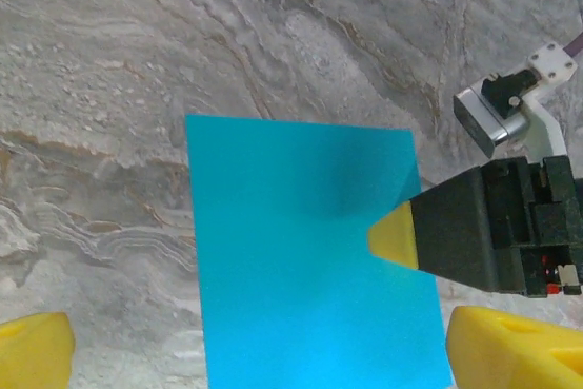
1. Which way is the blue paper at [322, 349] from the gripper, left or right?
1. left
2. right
2.
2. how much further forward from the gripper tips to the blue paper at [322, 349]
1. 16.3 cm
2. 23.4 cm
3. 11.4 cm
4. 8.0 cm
3.
